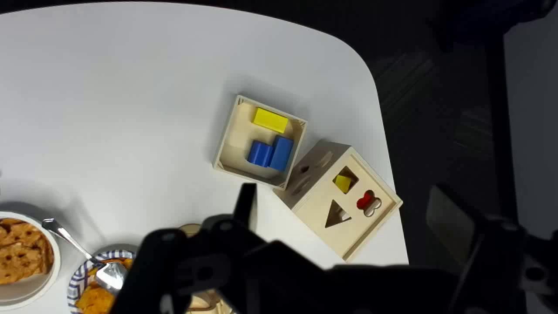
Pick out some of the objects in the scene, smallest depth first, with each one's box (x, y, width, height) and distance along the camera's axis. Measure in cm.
1. white bowl: [0, 211, 61, 100], 50.4 cm
2. brown cracker: [0, 242, 43, 42], 50.7 cm
3. brown cracker: [0, 223, 43, 24], 51.0 cm
4. brown cracker: [34, 237, 18, 36], 51.8 cm
5. blue patterned bowl: [67, 250, 69, 64], 52.4 cm
6. metal spoon: [42, 218, 85, 77], 53.6 cm
7. yellow block: [253, 108, 35, 25], 56.2 cm
8. wooden shape sorter box: [274, 140, 128, 121], 56.8 cm
9. blue block: [247, 140, 26, 27], 57.0 cm
10. yellow block: [335, 175, 16, 19], 57.4 cm
11. red block: [357, 192, 15, 17], 58.1 cm
12. blue block: [269, 136, 24, 35], 58.3 cm
13. wooden shape sorter box: [213, 95, 94, 95], 59.0 cm

